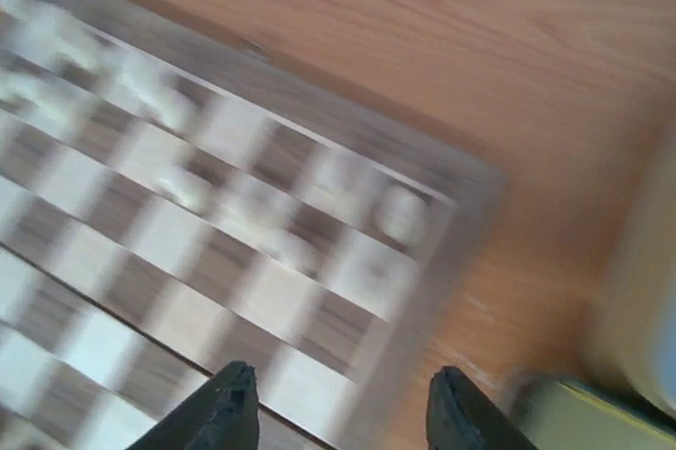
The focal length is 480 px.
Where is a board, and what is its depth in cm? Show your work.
Location: (63, 191)
Endpoints: (108, 396), (265, 63)
Apparent size = sqrt((265 - 108)^2 + (396 - 63)^2) = 368 px
Actual size ≈ 17.5 cm
Depth = focal length * actual size / apparent size = 480 * 17.5 / 368 = 22.8 cm
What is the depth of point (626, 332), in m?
0.186
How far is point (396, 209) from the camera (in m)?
0.221
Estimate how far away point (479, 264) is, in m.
0.238
